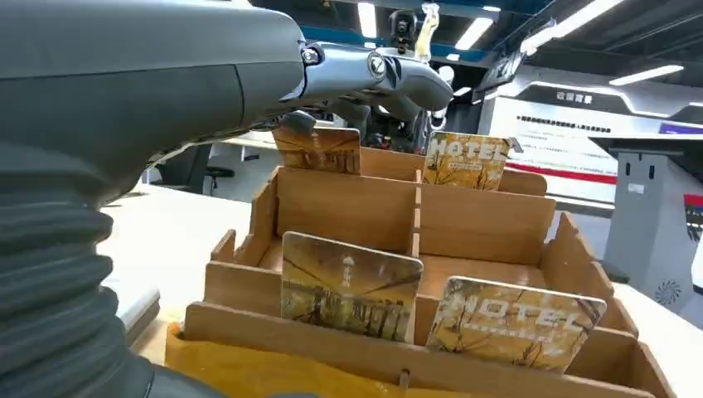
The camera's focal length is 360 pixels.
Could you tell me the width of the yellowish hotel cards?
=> about 2.0 inches
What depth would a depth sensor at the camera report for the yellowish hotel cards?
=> about 5.3 inches
